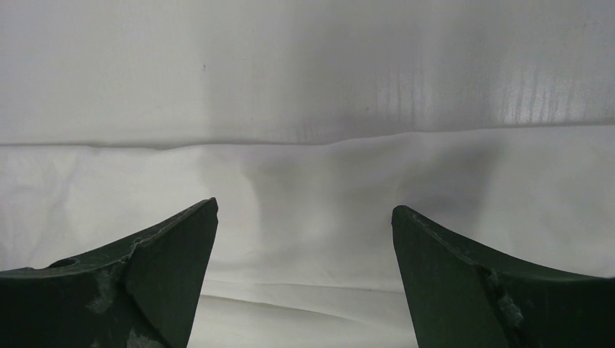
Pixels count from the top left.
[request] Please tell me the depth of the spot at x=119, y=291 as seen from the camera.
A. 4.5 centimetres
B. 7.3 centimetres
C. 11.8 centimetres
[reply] B
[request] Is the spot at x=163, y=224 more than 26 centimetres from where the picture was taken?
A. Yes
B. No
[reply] B
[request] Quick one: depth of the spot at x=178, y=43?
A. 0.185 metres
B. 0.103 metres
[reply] A
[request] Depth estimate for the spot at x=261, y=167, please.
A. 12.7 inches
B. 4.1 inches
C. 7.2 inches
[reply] C
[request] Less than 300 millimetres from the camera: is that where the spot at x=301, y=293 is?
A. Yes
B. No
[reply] A
